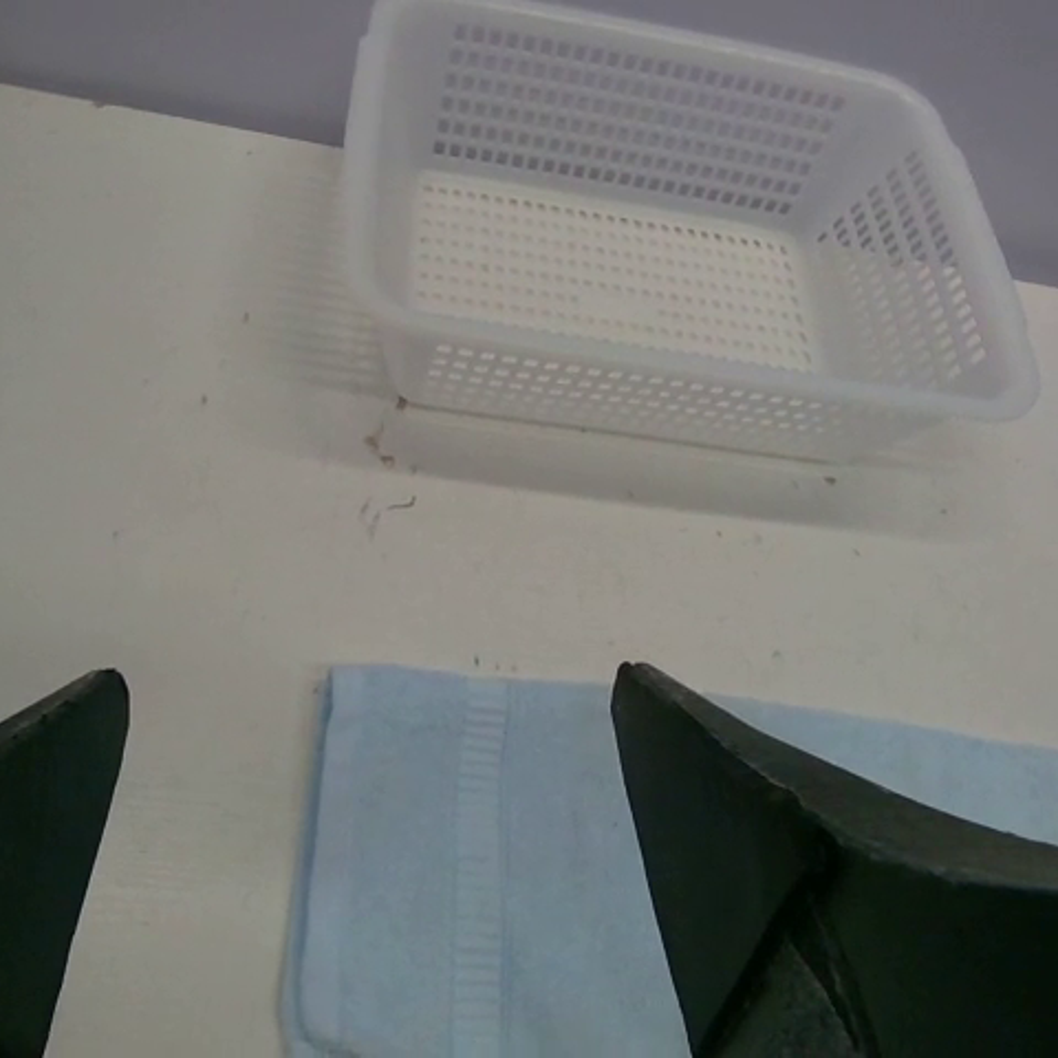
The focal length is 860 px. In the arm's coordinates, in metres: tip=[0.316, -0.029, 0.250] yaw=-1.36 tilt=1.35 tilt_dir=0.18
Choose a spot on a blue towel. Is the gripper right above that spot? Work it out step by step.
Blue towel: at (477, 920)
Going straight down, the gripper lands at: (312, 870)
Error right in the picture ≈ 0.069 m
Error up in the picture ≈ -0.018 m
Picture right, in the arm's axes = (cos(yaw), sin(yaw)) = (cos(-1.36), sin(-1.36)) = (0.209, -0.978)
Picture up, in the arm's axes = (-sin(yaw), cos(yaw)) = (0.978, 0.209)
Move = error right * picture right + error up * picture up = 0.069 * (0.209, -0.978) + (-0.018) * (0.978, 0.209) = (-0.003, -0.071) m
Target = tip + move = (0.316, -0.029) + (-0.003, -0.071) = (0.313, -0.100) m
Length of the move = sqrt((-0.003)^2 + (-0.071)^2) = 0.071 m
Lined up (within 0.02 m)? 0.071 >= 0.02, so no
